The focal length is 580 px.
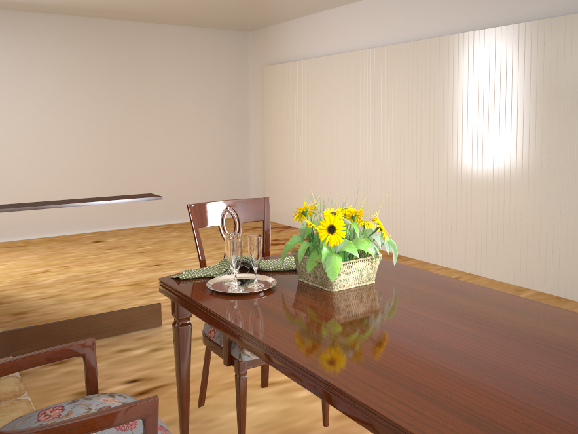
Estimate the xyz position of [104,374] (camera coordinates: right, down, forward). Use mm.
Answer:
(-917, 773, 2952)

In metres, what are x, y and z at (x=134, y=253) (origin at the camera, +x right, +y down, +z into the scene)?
(-1.48, 0.34, 5.61)

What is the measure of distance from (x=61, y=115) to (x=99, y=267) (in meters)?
2.24

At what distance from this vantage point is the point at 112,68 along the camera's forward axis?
21.7 feet

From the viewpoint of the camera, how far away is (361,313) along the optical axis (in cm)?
145

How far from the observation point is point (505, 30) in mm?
4241

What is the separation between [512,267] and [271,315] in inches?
137

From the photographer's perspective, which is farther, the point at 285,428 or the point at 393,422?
the point at 285,428

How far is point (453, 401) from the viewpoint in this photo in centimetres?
100

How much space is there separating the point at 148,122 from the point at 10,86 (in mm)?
1553

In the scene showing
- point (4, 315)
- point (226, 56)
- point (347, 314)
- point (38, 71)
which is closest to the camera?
point (347, 314)

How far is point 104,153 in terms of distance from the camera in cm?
670

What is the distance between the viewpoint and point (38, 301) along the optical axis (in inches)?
163

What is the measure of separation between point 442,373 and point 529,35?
145 inches

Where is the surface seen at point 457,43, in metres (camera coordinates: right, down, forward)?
(1.38, -1.41, 4.62)

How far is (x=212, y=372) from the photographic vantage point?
296cm

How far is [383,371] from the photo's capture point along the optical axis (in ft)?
3.68

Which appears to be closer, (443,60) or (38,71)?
(443,60)

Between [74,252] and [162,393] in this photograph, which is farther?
[74,252]

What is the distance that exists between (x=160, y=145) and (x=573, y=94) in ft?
15.6

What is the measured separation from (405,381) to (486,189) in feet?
12.3

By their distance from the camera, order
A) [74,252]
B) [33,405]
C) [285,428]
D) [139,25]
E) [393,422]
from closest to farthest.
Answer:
[393,422]
[285,428]
[33,405]
[74,252]
[139,25]

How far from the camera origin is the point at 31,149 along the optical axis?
6.26m
